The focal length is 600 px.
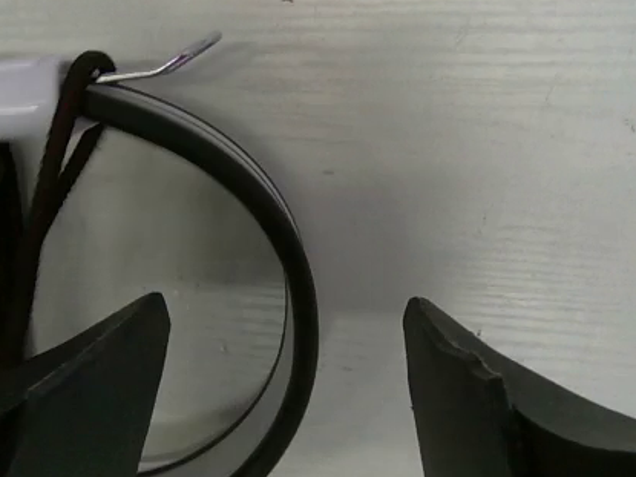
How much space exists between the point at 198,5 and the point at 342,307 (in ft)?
0.328

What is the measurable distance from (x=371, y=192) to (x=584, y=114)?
0.208 feet

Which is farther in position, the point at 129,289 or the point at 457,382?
the point at 129,289

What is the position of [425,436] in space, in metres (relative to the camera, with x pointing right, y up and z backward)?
(0.023, -0.043, -0.129)

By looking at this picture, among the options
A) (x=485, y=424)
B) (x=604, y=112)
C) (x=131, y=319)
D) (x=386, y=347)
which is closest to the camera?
(x=485, y=424)

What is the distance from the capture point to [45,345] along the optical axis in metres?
0.205

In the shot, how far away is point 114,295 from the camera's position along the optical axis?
198 millimetres

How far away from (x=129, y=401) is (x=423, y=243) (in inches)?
3.90

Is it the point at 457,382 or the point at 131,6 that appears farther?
the point at 131,6

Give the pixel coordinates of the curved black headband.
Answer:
(298, 253)

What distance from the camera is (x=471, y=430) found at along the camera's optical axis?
0.308ft

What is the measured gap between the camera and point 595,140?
6.69 inches

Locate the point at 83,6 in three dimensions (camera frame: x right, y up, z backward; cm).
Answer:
(-6.9, 6.8, -17.6)

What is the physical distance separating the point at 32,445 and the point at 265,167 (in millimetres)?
117

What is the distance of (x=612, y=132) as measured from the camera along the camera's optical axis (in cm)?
16.9

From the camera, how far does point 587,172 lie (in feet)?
0.565

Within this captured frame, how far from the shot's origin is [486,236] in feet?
0.591

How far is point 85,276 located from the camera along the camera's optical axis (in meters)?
0.197
